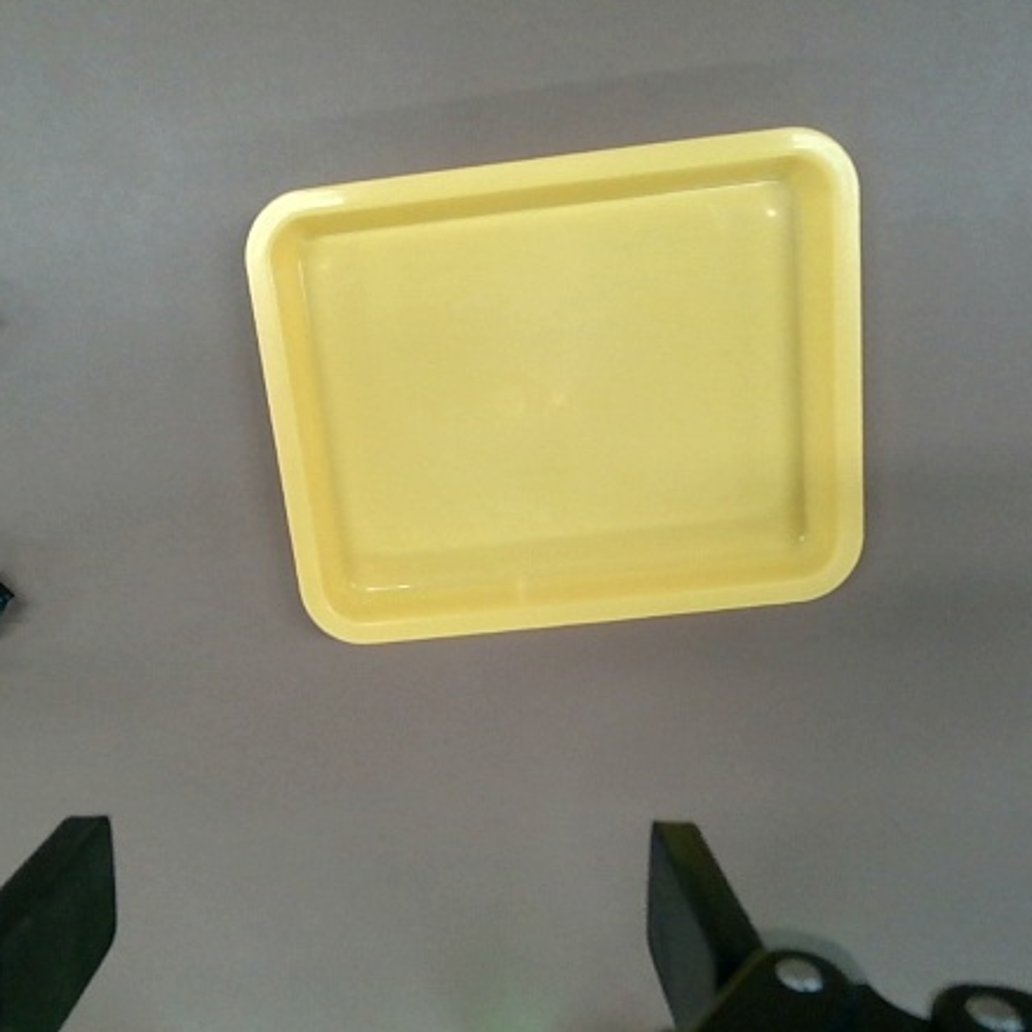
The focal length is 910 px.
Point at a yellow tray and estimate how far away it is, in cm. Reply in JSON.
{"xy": [565, 379], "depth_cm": 53.9}
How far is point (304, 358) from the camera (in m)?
0.533
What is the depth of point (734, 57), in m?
0.493
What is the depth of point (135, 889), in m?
0.640
